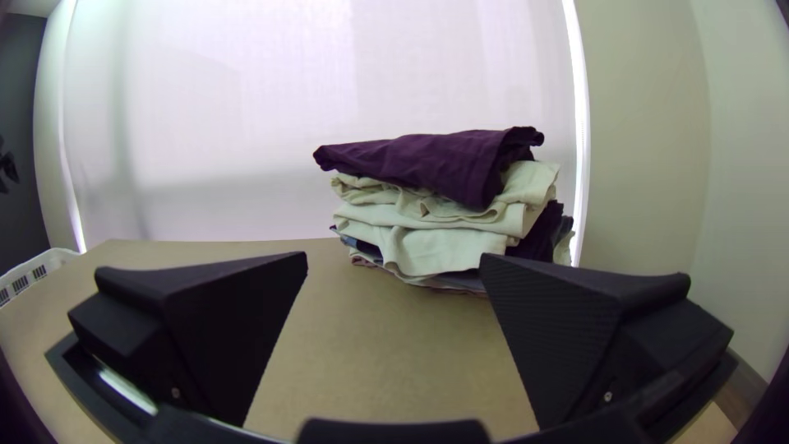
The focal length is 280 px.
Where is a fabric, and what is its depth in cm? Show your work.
Pixel: (423, 253)
Edge pixels: (422, 277), (426, 230)
Size in the image = √((426 − 422)² + (277 − 230)²) = 47 px
True size ≈ 5.4 cm
Depth = focal length × true size ÷ size in the image = 280 × 5.4 ÷ 47 = 32.2 cm
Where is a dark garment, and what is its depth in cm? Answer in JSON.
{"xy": [453, 164], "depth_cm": 27.9}
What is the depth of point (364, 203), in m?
0.402
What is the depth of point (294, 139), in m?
0.622
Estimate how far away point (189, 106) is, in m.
0.588
